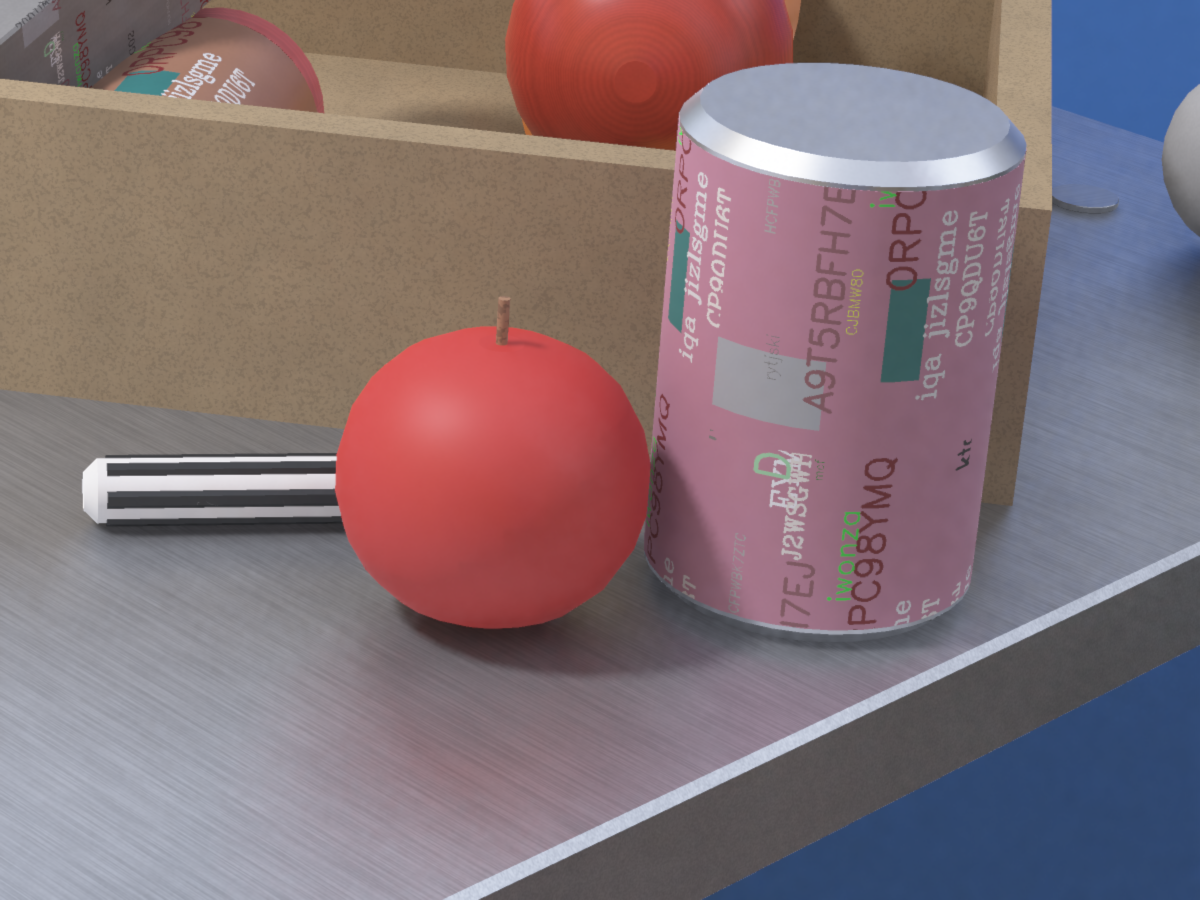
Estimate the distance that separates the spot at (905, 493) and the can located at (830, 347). 39 mm
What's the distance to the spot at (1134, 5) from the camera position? 1410 mm
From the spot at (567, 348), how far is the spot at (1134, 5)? 772 mm
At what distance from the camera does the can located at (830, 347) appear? 678 mm
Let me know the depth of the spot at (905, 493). 695 mm
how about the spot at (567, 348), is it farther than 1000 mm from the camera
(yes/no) no
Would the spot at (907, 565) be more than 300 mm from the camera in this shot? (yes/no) yes
